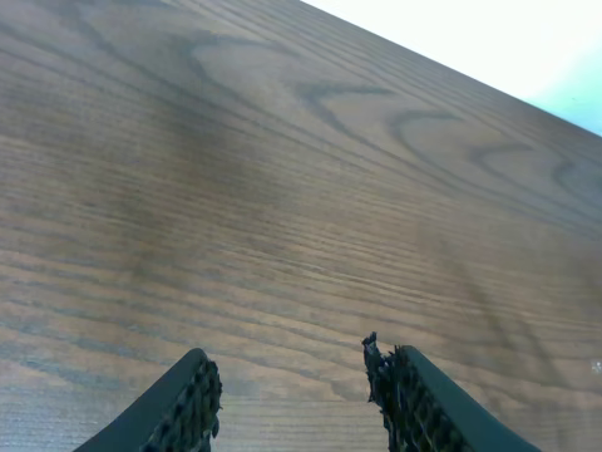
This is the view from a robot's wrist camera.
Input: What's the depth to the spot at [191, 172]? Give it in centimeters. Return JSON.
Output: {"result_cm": 29.4}
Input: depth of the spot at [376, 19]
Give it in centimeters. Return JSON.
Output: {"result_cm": 40.3}
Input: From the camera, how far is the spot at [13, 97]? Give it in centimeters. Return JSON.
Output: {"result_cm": 25.8}
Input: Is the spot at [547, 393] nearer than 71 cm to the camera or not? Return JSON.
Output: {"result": true}
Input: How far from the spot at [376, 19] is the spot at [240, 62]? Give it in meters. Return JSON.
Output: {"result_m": 0.158}
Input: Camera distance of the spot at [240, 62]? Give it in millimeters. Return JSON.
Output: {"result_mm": 338}
